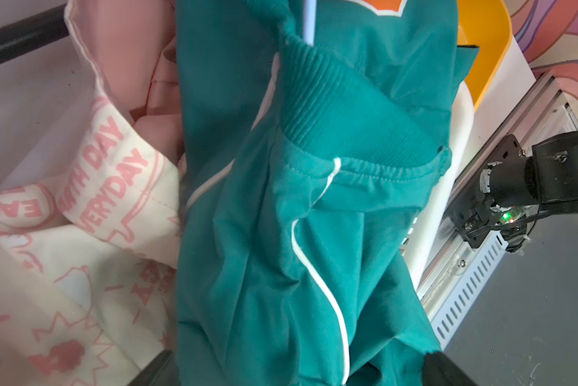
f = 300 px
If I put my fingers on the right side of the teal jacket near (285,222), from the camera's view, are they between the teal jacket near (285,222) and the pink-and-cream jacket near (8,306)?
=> No
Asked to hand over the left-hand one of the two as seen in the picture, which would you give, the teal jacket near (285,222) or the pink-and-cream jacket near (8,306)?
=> The pink-and-cream jacket
